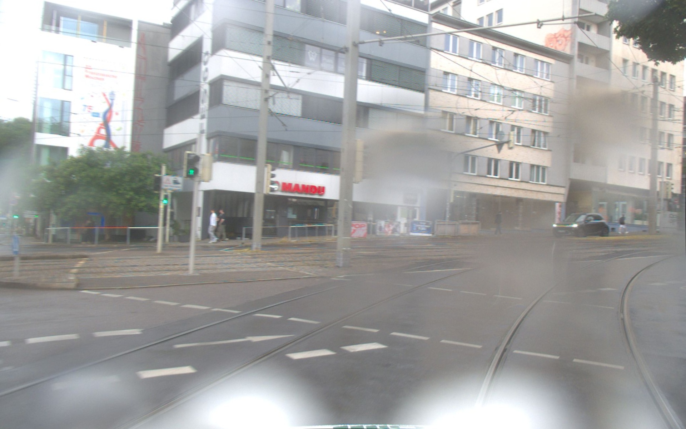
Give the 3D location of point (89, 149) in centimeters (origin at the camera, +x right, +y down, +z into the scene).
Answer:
(-1576, -358, 3512)

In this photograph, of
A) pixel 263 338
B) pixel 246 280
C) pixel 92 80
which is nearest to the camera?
pixel 263 338

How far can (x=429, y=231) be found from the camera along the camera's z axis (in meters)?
37.4

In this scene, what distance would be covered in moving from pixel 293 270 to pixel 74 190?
25356 mm

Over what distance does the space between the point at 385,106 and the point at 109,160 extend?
18.6 m

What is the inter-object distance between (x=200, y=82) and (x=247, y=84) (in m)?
4.00

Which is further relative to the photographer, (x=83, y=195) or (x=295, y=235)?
(x=295, y=235)

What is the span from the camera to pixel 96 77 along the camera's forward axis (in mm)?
41469

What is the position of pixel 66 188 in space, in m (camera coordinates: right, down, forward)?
(-17.08, -1.31, 34.92)

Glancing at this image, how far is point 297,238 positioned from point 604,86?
1334 inches

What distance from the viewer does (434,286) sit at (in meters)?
12.1

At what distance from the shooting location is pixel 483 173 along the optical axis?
44.1 meters

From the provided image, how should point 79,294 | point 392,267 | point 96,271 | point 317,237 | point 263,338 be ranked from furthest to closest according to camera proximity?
1. point 317,237
2. point 392,267
3. point 96,271
4. point 79,294
5. point 263,338

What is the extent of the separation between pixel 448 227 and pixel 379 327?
31330 millimetres

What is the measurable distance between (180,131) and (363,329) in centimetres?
3433

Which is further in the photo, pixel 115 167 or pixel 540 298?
pixel 115 167

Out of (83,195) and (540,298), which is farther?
(83,195)

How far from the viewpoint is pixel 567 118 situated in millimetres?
49344

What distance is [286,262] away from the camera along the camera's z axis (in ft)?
56.5

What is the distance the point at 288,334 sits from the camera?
7334 mm

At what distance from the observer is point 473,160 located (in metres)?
44.3

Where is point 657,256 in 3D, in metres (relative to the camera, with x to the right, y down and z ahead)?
(10.78, 1.49, 20.14)

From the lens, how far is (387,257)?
61.7 ft
